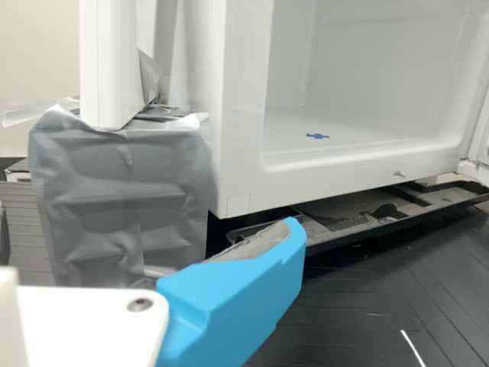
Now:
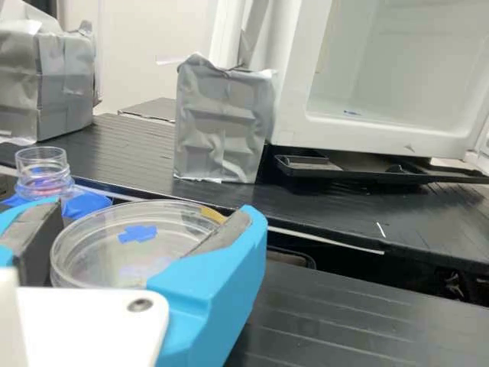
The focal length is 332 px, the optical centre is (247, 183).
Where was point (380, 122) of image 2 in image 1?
[359, 148]
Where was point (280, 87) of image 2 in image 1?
[216, 134]
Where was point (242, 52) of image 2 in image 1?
[149, 83]
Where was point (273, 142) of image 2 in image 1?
[221, 216]
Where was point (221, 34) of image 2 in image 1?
[93, 69]
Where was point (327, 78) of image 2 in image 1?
[273, 85]
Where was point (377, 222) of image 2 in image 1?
[401, 329]
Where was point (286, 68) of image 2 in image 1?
[222, 105]
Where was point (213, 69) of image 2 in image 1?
[93, 132]
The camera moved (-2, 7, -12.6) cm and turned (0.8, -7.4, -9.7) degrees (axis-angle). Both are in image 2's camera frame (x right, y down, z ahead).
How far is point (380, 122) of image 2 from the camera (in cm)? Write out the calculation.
In image 1: (359, 148)
Lens distortion: small
Corrected for the turn = (359, 148) rotated by (-0.8, 7.4, 9.7) degrees = (413, 175)
Parallax in y = 175 − 122 = 53 px
Pixels from centre = 175 − 183 = -8 px
Depth = (focal length × move down − pixels from centre × move ahead) ÷ parallax = (332 × 7 − (-8) × (-12.6)) ÷ 53 = (2324 − 100.8) ÷ 53 = 2223.2 ÷ 53 = 41.9 cm
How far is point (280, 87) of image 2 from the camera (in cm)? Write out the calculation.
In image 1: (216, 134)
Lens distortion: small
Corrected for the turn = (216, 134) rotated by (-0.8, 7.4, 9.7) degrees = (267, 138)
Parallax in y = 138 − 87 = 51 px
Pixels from centre = 138 − 183 = -45 px
Depth = (focal length × move down − pixels from centre × move ahead) ÷ parallax = (332 × 7 − (-45) × (-12.6)) ÷ 51 = (2324 − 567) ÷ 51 = 1757 ÷ 51 = 34.5 cm
